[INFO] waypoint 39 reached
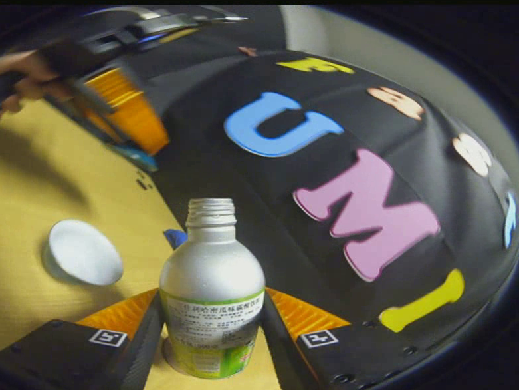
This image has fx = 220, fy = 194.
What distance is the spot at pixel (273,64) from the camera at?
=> 587 mm
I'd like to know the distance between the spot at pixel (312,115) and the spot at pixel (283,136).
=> 124 mm
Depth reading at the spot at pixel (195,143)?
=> 626 mm
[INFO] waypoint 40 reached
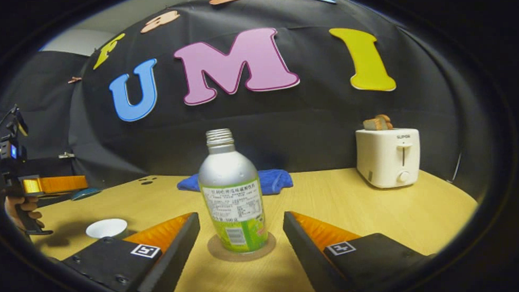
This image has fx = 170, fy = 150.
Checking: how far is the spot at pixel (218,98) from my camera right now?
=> 475 mm
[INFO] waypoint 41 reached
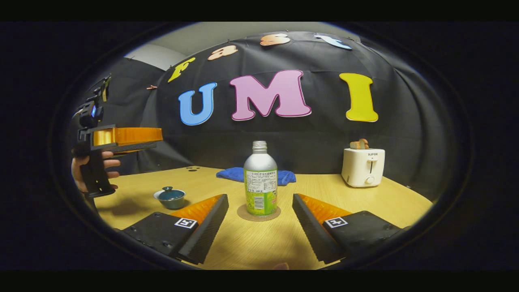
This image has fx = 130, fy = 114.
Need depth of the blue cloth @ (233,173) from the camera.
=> 572 mm
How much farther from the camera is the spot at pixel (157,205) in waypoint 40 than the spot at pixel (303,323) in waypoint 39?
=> 290 mm
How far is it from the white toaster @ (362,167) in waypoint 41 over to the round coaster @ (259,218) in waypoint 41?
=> 340 mm
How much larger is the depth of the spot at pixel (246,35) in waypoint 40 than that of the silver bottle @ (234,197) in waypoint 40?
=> 232 mm
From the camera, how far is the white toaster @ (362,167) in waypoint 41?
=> 295 mm
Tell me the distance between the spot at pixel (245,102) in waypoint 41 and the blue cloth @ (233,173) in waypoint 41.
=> 378 mm
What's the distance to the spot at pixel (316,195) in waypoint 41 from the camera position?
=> 343 mm
